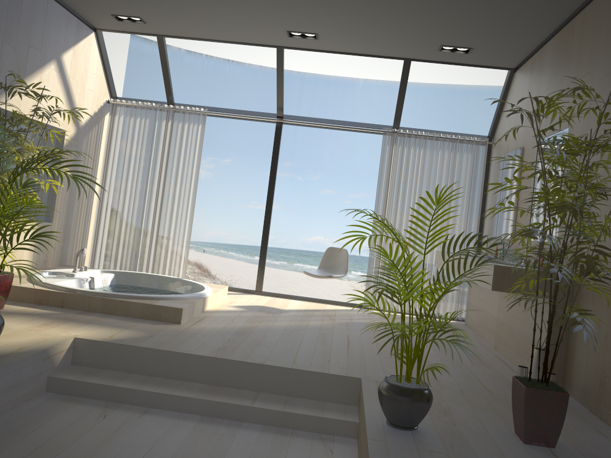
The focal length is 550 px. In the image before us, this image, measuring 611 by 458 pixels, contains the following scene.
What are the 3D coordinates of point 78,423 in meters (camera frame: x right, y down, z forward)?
(-1.17, 1.00, 2.88)

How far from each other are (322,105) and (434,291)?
14760mm

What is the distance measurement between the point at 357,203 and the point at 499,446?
1417 centimetres

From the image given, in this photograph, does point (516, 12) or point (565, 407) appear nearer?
point (565, 407)

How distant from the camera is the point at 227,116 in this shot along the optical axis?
636cm

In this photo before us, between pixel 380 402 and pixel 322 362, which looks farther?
pixel 322 362

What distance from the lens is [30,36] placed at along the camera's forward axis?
15.8 ft

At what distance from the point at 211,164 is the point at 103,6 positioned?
36.4 feet

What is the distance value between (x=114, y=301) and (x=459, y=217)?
12.5 feet

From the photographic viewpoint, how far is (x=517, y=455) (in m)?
2.45

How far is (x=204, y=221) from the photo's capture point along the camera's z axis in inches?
641

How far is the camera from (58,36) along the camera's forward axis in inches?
207

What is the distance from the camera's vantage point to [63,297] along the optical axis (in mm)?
4370

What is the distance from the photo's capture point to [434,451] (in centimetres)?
238

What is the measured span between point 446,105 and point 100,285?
12986mm

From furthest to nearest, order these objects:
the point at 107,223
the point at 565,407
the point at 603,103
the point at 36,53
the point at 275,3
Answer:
the point at 107,223
the point at 36,53
the point at 275,3
the point at 603,103
the point at 565,407

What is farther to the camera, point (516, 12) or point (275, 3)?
point (275, 3)

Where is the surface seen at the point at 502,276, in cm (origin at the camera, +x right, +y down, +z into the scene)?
(133, 32, 371)

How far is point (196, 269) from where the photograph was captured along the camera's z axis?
1626 cm

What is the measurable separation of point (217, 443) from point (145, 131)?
14.8ft

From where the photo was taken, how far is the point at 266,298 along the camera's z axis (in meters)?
6.23

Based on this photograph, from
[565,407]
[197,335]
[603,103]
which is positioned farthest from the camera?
[197,335]

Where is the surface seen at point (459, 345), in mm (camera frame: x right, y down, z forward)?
(698, 529, 2516)
